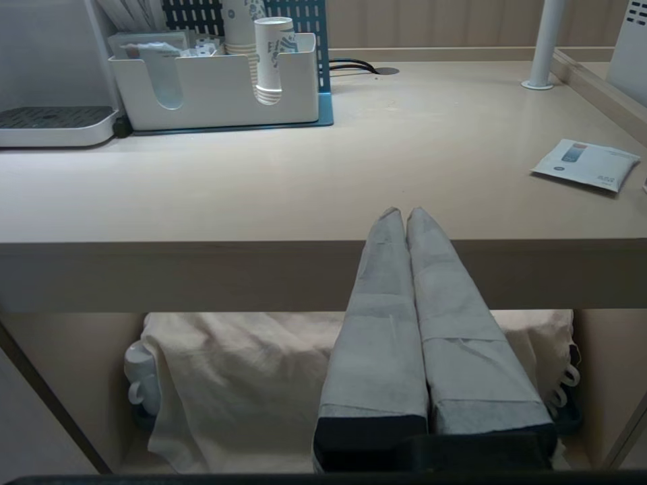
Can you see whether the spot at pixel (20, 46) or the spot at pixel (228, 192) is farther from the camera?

spot at pixel (20, 46)

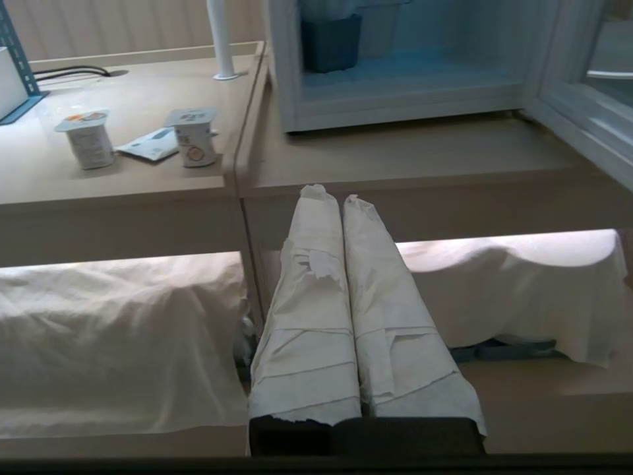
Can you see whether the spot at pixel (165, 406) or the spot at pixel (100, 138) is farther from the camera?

spot at pixel (165, 406)

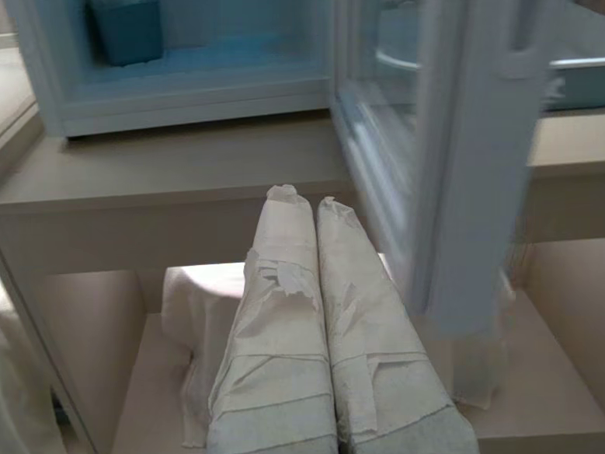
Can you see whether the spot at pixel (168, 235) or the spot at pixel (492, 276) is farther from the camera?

spot at pixel (168, 235)

